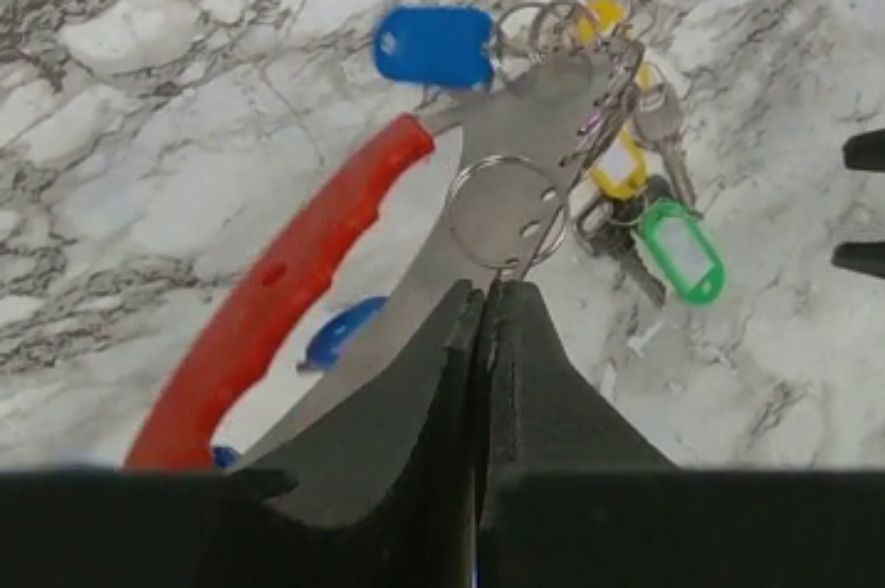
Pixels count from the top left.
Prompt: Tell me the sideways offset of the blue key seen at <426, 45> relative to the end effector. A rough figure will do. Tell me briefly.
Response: Roughly 3 centimeters left for the blue key seen at <426, 45>.

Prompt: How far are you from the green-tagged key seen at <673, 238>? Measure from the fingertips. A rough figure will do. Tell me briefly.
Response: The fingertips are 24 centimeters from the green-tagged key seen at <673, 238>.

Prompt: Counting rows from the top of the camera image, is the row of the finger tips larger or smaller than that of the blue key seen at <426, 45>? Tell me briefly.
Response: The row number is larger for the finger tips.

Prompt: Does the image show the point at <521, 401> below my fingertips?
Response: Yes.

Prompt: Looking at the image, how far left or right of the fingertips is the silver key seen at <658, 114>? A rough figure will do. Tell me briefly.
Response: 6 centimeters right, approximately.

